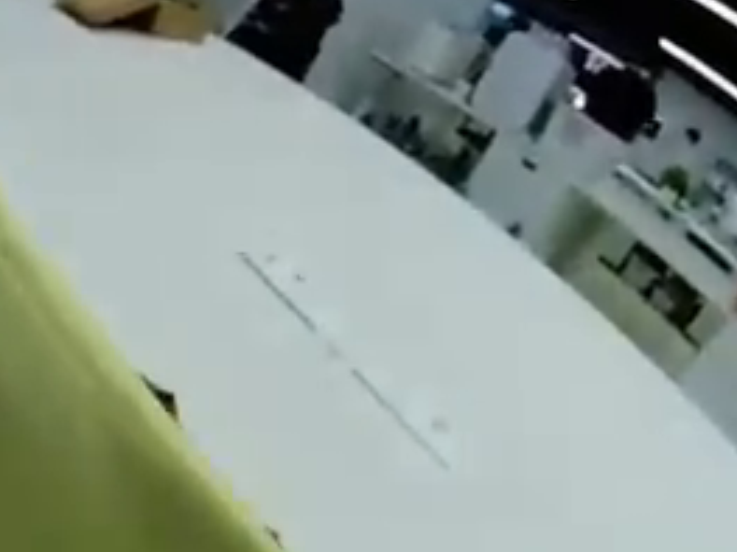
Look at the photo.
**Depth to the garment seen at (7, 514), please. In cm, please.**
Around 15.0 cm.

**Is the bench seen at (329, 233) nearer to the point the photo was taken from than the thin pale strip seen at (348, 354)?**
no

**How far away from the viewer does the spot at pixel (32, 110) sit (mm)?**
Close to 644 mm.

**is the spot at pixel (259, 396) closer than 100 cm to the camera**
yes

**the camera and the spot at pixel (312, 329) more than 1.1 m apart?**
no

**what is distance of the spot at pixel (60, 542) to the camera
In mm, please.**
I'd estimate 137 mm.

